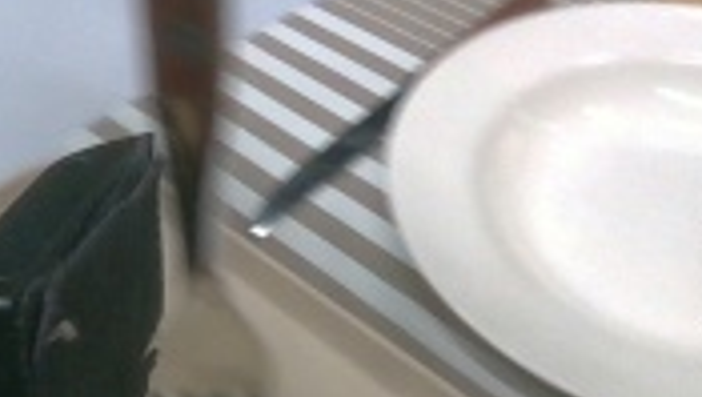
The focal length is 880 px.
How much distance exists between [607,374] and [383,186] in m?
0.13

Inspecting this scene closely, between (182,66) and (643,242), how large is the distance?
222 millimetres

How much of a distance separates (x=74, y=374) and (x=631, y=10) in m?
0.34

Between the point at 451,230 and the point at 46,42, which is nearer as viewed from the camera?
the point at 451,230

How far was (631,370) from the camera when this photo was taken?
0.800 ft

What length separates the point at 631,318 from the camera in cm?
28.0

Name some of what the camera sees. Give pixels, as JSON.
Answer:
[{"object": "fork", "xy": [198, 334]}]

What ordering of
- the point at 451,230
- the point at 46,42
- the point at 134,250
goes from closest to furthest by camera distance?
the point at 134,250 → the point at 451,230 → the point at 46,42

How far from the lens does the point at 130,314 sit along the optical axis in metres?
0.09

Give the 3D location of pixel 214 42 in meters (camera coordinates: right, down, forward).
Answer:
(-0.021, -0.024, 0.131)

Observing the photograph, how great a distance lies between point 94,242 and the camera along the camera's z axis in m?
0.07

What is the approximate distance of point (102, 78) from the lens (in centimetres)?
40.3

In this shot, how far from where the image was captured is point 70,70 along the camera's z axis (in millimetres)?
407

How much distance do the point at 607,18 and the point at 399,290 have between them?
0.506 ft

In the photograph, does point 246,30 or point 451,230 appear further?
point 246,30

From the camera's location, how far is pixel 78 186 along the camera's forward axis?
3.23 inches

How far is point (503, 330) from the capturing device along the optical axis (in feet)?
0.82

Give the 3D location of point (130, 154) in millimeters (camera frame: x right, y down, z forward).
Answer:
(-23, -5, 89)
